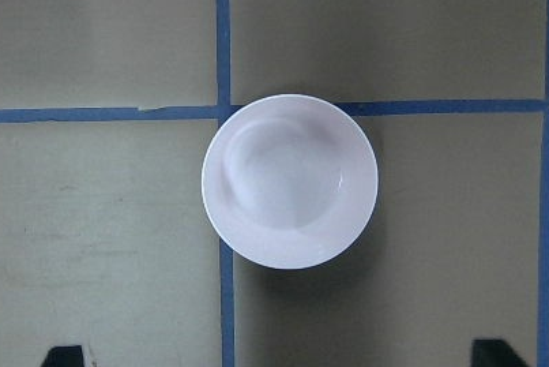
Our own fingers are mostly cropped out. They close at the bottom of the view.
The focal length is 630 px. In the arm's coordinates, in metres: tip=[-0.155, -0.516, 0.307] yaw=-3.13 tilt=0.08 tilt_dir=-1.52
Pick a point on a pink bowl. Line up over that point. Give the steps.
Pink bowl: at (289, 183)
Spot straight below the gripper: (246, 192)
Offset right in the picture ≈ 0.033 m
Offset up in the picture ≈ 0.006 m
Picture right, in the arm's axes = (cos(yaw), sin(yaw)) = (cos(-3.13), sin(-3.13)) = (-1.000, -0.012)
Picture up, in the arm's axes = (-sin(yaw), cos(yaw)) = (0.012, -1.000)
Move = offset right × picture right + offset up × picture up = 0.033 × (-1.000, -0.012) + 0.006 × (0.012, -1.000) = (-0.033, -0.006) m
Target = tip + move = (-0.155, -0.516) + (-0.033, -0.006) = (-0.188, -0.522) m
Distance to move = √((-0.033)² + (-0.006)²) = 0.034 m
Lined up to begin with (within 0.02 m)? 0.034 ≥ 0.02, so no
